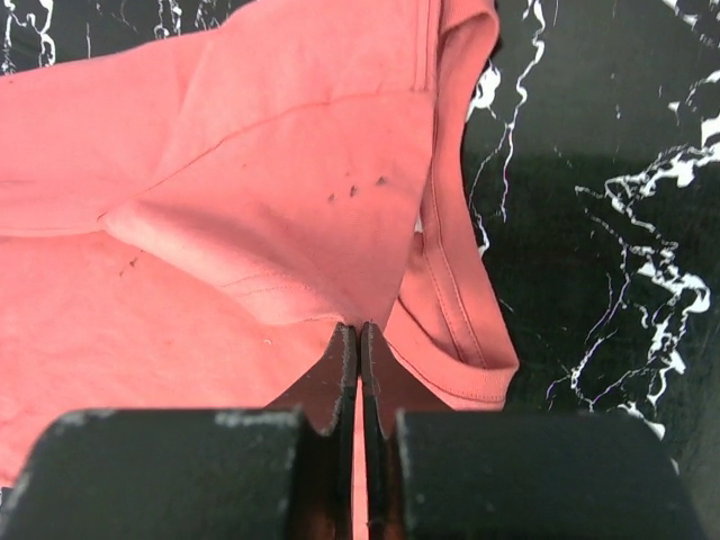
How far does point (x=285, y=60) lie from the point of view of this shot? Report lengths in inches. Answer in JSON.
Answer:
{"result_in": 10}
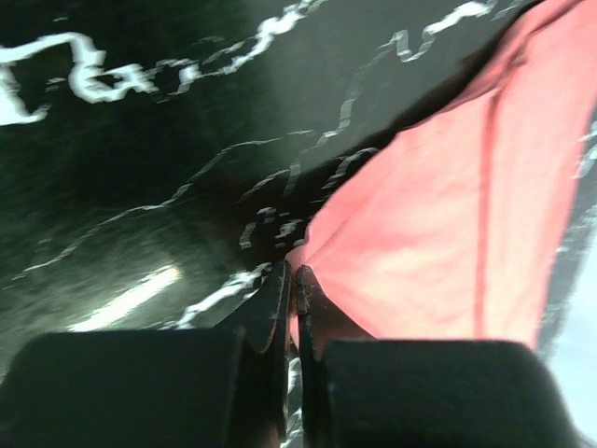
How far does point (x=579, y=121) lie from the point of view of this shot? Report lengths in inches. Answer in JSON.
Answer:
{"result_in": 13}
